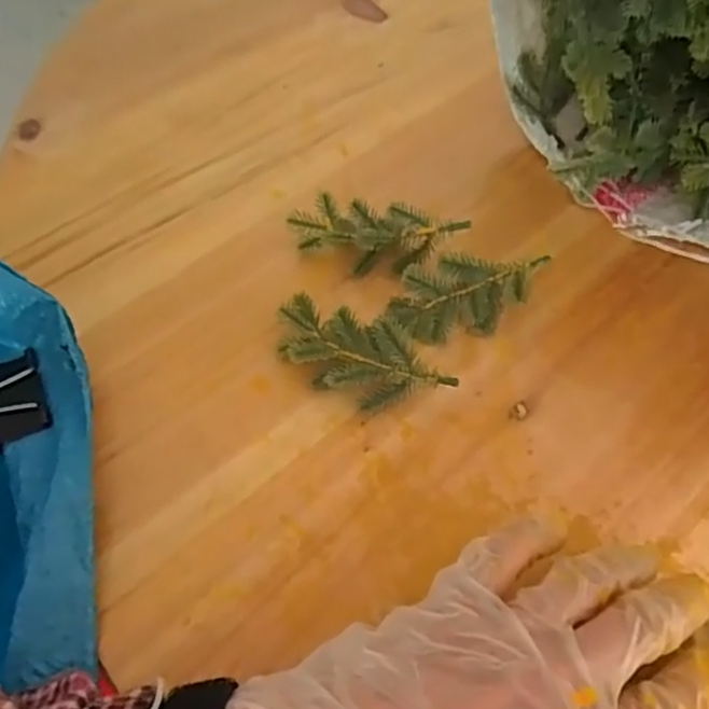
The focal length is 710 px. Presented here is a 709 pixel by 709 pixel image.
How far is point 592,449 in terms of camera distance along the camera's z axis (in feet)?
1.03

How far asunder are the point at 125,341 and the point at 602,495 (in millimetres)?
243

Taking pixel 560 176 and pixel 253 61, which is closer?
pixel 560 176

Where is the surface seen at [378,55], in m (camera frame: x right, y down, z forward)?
(0.017, -0.215, 0.513)

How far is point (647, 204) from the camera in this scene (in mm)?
397

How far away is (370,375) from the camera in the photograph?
323 millimetres

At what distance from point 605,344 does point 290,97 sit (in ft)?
0.91

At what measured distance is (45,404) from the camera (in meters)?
0.34

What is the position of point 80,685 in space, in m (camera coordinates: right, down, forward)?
(-0.081, 0.098, 0.212)

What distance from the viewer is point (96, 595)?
0.29 metres

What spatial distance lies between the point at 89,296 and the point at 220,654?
0.683 ft

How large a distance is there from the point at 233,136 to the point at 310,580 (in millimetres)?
301

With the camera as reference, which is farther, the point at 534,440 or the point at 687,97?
the point at 687,97

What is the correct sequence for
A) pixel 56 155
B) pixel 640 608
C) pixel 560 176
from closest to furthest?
pixel 640 608 → pixel 560 176 → pixel 56 155

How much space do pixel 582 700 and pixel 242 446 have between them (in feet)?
0.59

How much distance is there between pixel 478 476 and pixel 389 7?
1.325 feet

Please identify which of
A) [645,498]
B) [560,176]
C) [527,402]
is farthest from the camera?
[560,176]

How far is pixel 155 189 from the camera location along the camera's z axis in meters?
0.44

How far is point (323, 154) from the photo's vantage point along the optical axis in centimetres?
44.4

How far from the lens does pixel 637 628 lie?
0.727 feet

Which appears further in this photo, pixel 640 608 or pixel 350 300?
pixel 350 300

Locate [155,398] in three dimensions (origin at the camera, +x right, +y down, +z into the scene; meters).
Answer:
(-0.097, 0.021, 0.347)

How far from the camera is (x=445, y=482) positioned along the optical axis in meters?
0.31
